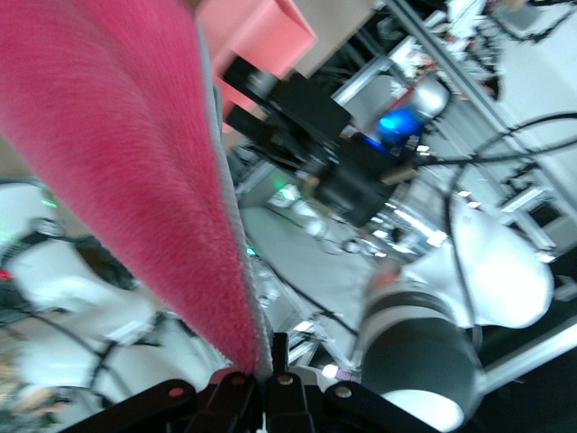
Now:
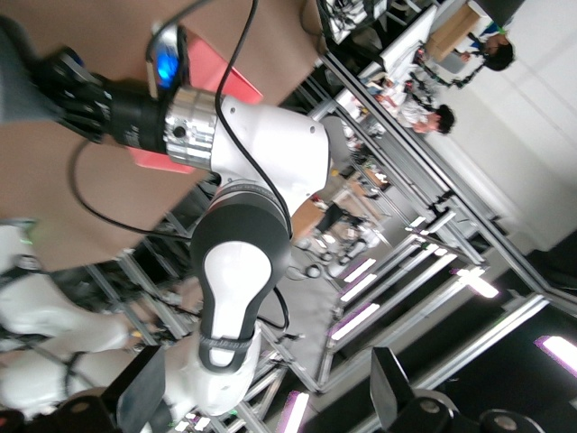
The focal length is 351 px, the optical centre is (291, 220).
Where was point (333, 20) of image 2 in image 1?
out of view
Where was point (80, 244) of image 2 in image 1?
hidden
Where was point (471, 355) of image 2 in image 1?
[543, 357]
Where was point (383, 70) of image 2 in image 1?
[447, 22]
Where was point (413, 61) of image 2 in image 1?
[481, 12]
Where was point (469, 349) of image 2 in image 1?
[541, 349]
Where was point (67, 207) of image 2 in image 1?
hidden
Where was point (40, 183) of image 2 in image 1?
hidden
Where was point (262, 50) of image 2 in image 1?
out of view
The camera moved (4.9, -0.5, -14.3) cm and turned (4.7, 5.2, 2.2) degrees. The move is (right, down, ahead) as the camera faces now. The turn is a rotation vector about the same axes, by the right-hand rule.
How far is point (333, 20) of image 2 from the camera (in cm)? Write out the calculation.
Same point in image 1: out of view, so can't triangulate
Depth: about 121.2 cm
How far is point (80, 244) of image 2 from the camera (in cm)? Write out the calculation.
Same point in image 1: hidden, so can't triangulate
Depth: about 117.6 cm
